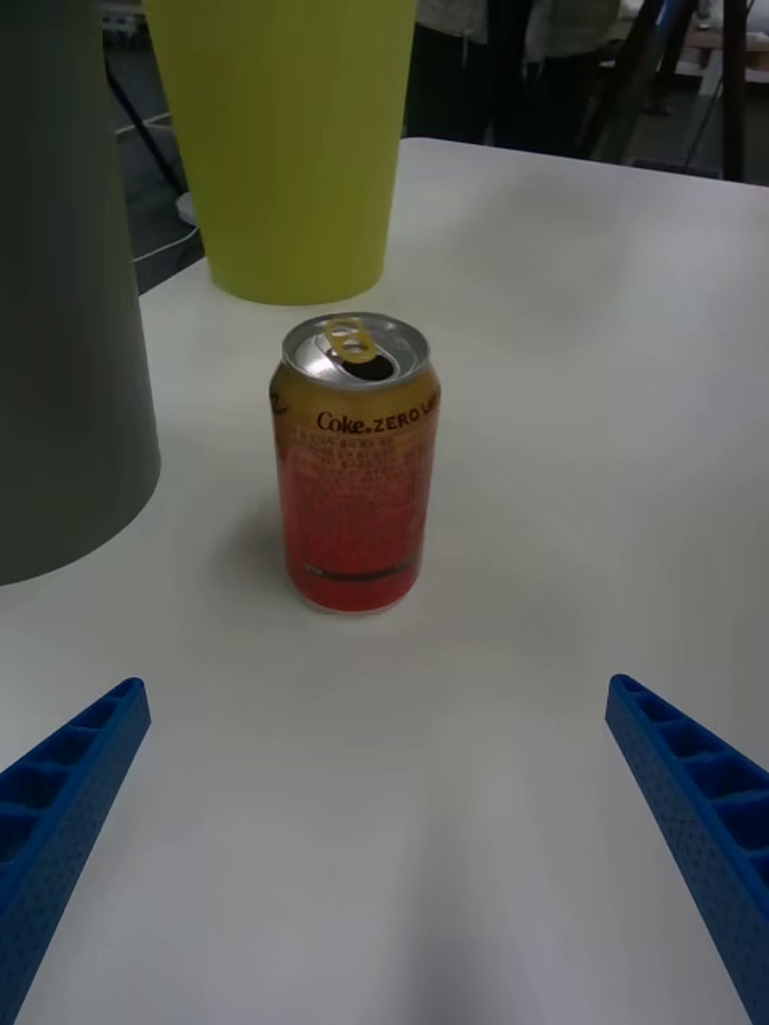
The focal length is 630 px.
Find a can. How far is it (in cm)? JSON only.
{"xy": [356, 422], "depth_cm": 22.1}
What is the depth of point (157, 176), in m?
3.121
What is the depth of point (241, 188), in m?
0.461
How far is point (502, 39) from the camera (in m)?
1.391
